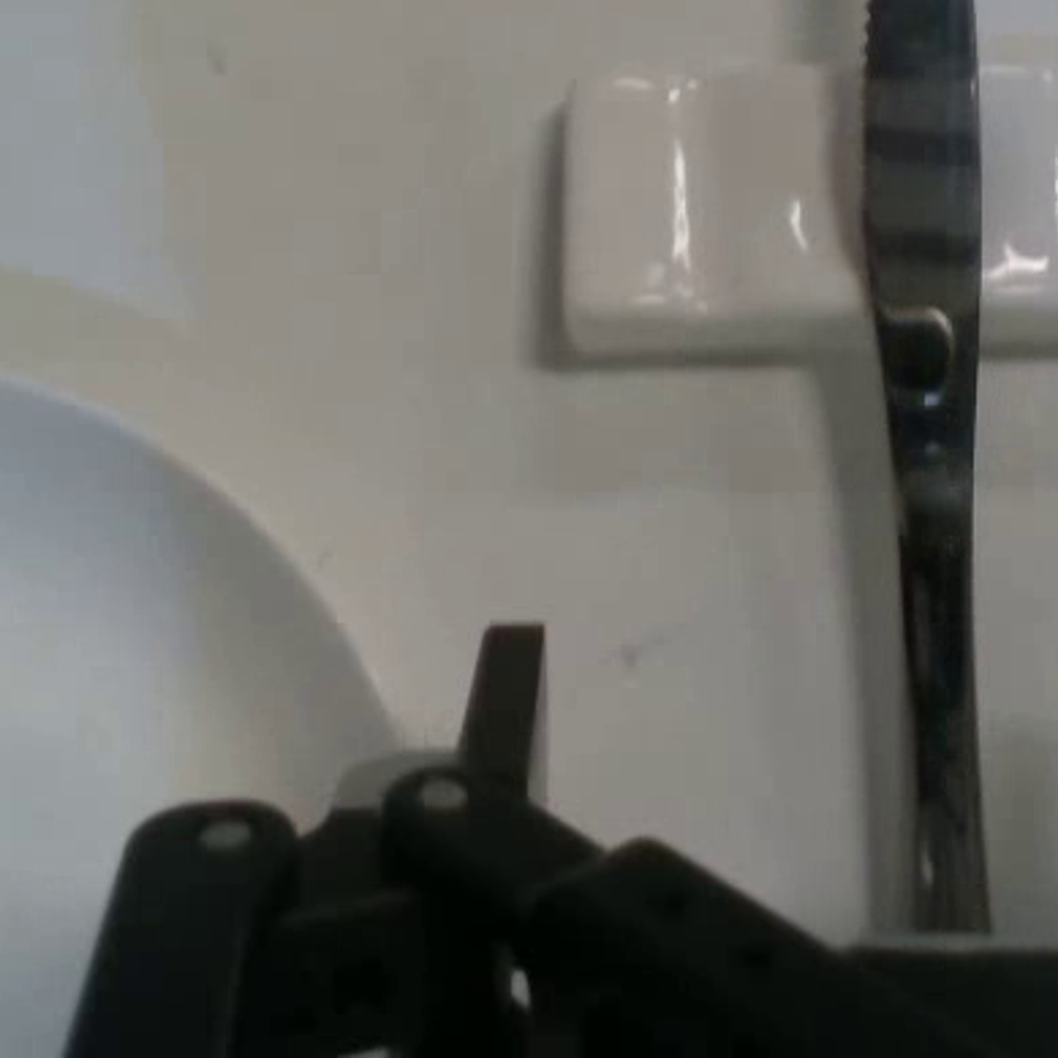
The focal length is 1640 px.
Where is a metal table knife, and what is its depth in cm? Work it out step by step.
Location: (920, 58)
Endpoints: (880, 342), (978, 341)
Size in pixels = sqrt((978 - 880)^2 + (342 - 341)^2) = 98 px
Physical size ≈ 1.4 cm
Distance = focal length * physical size / size in pixels = 1640 * 1.4 / 98 = 23.4 cm
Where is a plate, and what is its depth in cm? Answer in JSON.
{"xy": [14, 637], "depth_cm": 25.0}
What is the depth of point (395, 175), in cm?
26.7
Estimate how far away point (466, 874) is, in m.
0.121
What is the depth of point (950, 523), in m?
0.247
